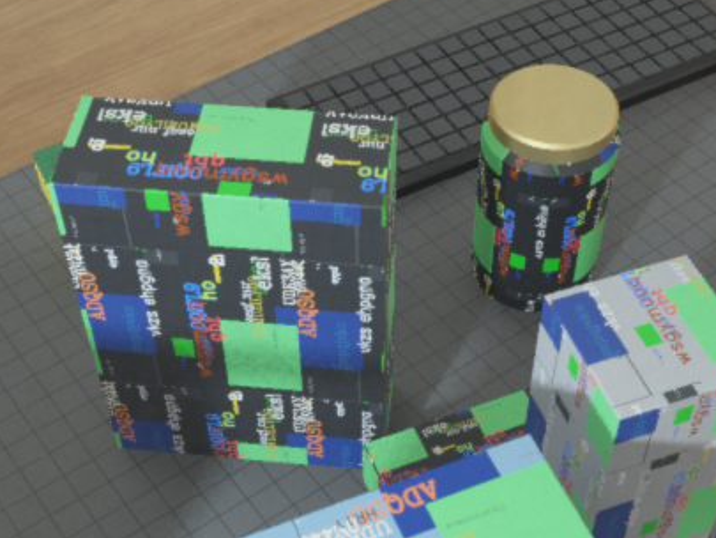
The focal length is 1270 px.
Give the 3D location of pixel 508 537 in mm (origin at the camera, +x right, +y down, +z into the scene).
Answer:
(56, 100, 475)

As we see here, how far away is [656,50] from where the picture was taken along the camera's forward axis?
0.970 metres

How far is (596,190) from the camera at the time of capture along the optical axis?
743mm

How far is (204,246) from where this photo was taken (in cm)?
61.0

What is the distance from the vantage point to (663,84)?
3.119 feet

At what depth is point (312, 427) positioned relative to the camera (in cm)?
71.3

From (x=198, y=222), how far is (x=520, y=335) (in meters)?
0.281

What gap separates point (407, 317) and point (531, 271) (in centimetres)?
8.7

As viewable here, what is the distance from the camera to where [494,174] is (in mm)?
747

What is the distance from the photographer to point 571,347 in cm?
55.3

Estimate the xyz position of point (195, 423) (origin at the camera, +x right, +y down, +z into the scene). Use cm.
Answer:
(-9.3, 8.8, 72.3)

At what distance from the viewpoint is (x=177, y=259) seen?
0.619 metres

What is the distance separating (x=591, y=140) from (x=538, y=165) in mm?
33

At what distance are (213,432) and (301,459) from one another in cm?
5.4
